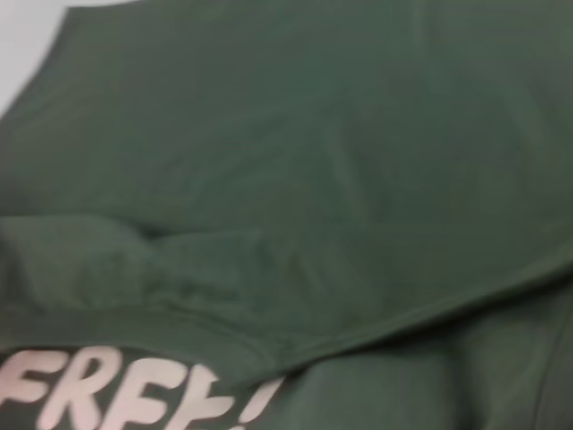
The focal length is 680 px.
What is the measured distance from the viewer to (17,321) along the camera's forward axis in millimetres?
418

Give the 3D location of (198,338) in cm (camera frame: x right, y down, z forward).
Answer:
(-4.5, 6.3, 35.3)

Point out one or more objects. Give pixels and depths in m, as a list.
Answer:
- lettering (113, 397): 0.355 m
- shirt (339, 137): 0.400 m

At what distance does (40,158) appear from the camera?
0.521 m

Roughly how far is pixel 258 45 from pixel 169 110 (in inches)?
3.13

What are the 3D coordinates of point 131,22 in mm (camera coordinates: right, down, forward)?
(-133, -167, 600)

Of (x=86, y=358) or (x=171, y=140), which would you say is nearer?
(x=86, y=358)

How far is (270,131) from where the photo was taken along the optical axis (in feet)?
1.411

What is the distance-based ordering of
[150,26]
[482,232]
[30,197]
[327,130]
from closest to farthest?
[482,232]
[327,130]
[30,197]
[150,26]

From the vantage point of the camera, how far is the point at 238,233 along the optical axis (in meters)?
0.384

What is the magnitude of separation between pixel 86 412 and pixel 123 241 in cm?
10.0

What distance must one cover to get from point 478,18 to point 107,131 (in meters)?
0.271

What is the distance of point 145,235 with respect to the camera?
0.413 meters

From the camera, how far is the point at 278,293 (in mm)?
346

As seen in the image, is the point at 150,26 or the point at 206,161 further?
the point at 150,26

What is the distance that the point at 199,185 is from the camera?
42.6cm

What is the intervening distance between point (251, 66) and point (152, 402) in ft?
0.806

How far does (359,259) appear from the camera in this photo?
33.9 centimetres
